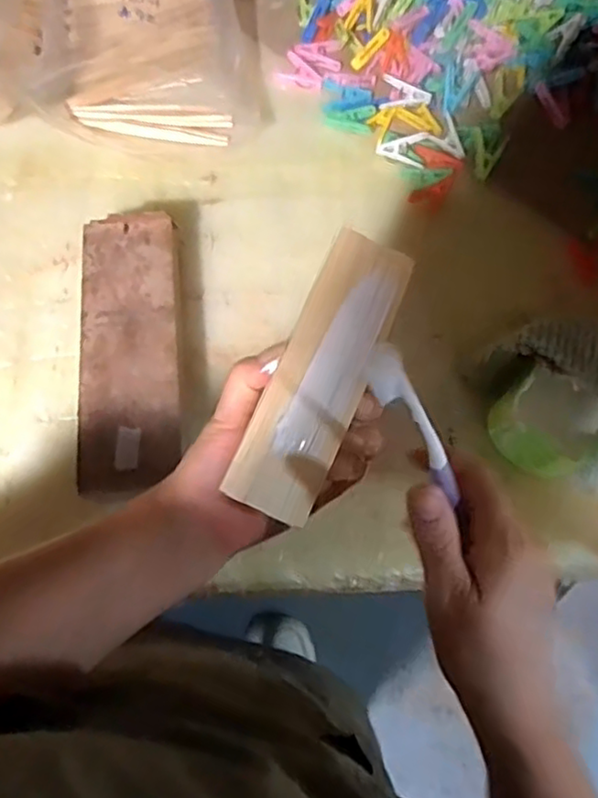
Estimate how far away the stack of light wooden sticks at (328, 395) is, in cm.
37.0
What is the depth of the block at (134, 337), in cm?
58.3
